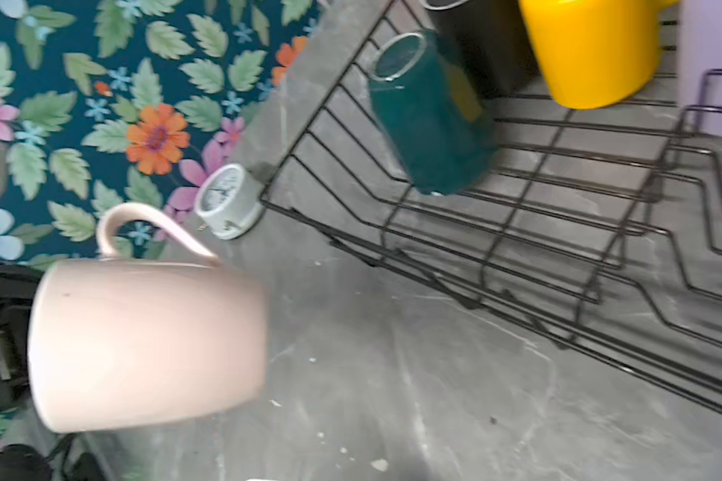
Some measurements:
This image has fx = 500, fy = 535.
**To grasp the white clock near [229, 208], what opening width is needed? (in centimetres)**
about 7.9 cm

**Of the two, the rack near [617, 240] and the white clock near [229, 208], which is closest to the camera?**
the rack

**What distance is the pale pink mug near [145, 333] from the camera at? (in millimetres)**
about 224 mm

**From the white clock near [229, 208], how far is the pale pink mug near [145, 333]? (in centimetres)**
about 40.1 cm

